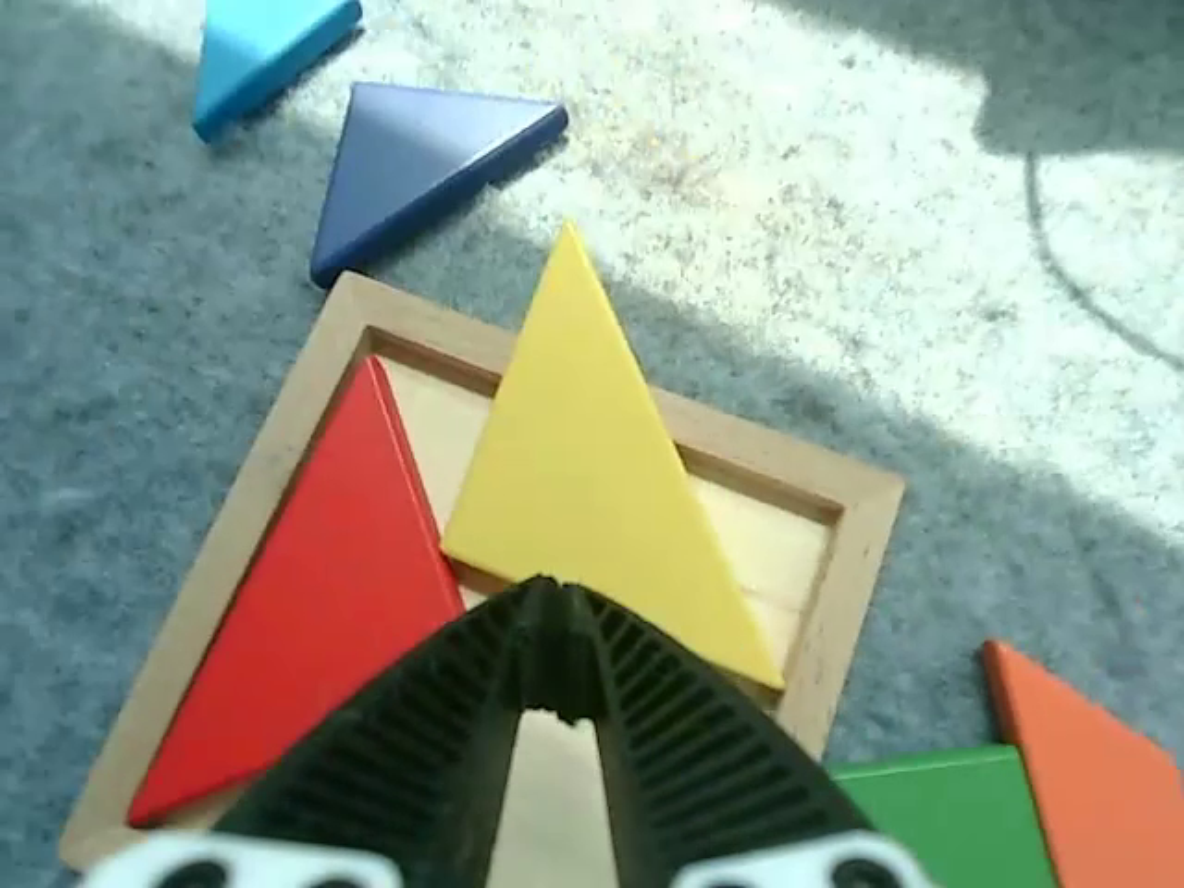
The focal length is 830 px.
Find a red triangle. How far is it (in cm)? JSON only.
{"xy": [306, 631], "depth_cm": 15.6}
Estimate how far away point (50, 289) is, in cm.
18.4
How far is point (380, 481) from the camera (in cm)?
16.4
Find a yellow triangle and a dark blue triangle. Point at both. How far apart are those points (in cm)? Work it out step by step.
Yellow triangle: pixel (583, 465), depth ≈ 15.8 cm
Dark blue triangle: pixel (417, 167), depth ≈ 17.9 cm
Difference across the image ≈ 7.3 cm
Depth difference = 17.9 - 15.8 = 2.1 cm
Distance = sqrt(difference across the image^2 + depth difference^2) = sqrt(7.3^2 + 2.1^2) = 7.6 cm
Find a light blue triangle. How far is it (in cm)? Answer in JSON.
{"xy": [261, 45], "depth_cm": 18.7}
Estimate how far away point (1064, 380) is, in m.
0.175
